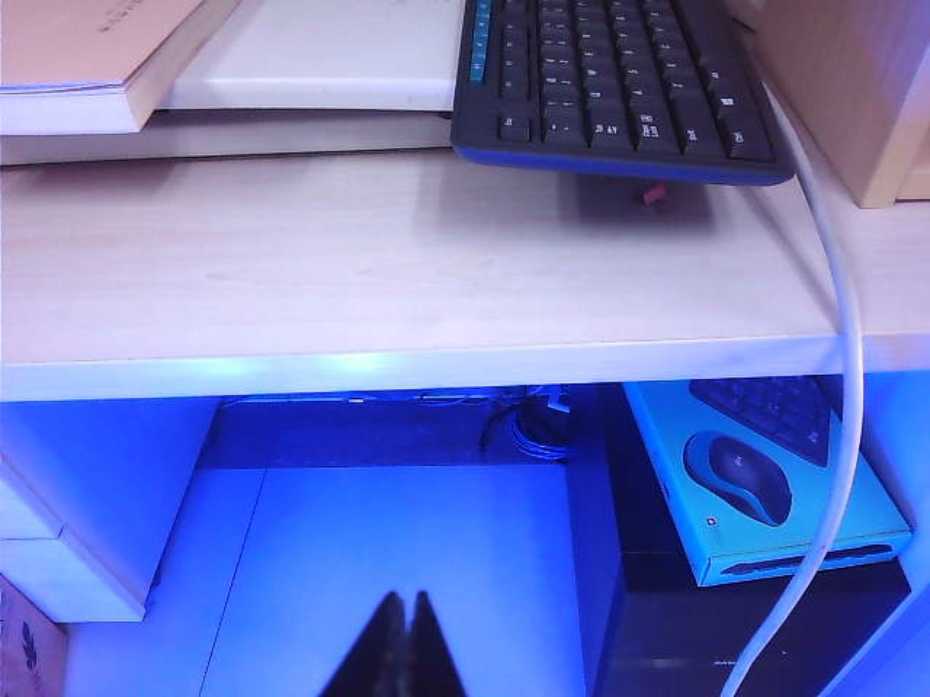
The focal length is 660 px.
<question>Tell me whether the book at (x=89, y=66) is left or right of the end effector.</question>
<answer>left</answer>
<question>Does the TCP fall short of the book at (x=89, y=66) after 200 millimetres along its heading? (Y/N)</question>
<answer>Y</answer>
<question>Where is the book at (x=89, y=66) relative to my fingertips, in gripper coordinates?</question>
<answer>left by 184 millimetres, up by 30 millimetres, forward by 280 millimetres</answer>
